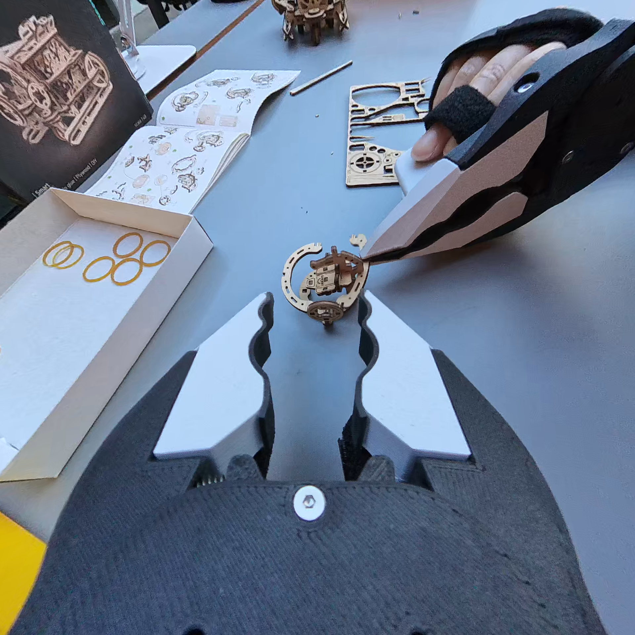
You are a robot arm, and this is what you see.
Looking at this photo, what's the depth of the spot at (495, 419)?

about 6.9 centimetres

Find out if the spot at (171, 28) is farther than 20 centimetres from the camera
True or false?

true

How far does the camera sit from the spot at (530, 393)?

about 14.6 centimetres

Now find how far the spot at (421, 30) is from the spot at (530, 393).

about 49.1 centimetres

